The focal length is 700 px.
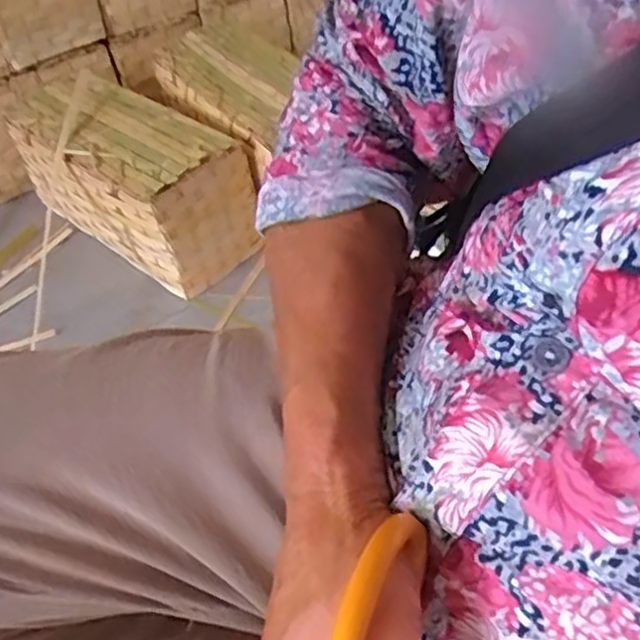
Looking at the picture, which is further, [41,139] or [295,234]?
[41,139]

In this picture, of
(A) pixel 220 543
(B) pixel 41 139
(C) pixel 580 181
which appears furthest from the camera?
(B) pixel 41 139

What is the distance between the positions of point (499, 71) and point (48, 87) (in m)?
1.07

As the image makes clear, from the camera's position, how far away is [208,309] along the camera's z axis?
3.460 ft

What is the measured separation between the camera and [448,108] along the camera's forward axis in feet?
1.02

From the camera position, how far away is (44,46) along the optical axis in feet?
3.83

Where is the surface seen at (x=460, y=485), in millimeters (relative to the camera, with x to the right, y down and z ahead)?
(47, 56, 237)

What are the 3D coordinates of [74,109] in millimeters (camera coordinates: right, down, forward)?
(-388, -331, 1082)

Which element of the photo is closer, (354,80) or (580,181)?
(580,181)

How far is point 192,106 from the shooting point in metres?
1.16

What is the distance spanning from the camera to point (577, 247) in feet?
0.66

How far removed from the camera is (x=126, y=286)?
1186 millimetres

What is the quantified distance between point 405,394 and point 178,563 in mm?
131

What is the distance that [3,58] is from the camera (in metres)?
1.14

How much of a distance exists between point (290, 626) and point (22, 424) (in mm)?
155

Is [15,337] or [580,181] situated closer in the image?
[580,181]

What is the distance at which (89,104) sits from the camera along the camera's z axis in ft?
3.58

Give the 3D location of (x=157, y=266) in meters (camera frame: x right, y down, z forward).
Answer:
(-0.247, -0.081, 1.052)

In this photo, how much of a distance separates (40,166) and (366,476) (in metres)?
0.99

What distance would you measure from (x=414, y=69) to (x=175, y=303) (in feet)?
2.73

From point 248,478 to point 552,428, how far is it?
0.492ft

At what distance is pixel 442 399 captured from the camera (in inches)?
10.32

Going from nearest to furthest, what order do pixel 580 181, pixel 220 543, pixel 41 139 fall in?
pixel 580 181 < pixel 220 543 < pixel 41 139
